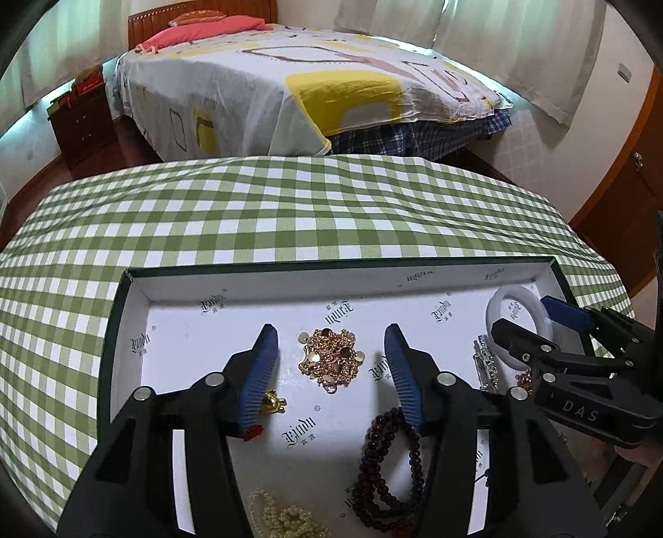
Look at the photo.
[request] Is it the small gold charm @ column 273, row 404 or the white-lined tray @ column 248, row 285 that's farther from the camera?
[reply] the white-lined tray
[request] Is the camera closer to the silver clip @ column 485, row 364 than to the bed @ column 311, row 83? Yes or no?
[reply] yes
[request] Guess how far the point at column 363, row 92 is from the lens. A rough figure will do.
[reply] 29 cm
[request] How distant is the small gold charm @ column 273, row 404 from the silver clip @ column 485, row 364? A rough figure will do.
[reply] 13 cm
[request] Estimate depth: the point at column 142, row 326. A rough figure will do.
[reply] 12 cm
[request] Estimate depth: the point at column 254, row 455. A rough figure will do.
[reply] 10 cm
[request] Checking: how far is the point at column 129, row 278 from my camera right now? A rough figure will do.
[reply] 11 cm
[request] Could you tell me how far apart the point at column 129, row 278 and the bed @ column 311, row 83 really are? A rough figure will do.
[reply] 27 cm
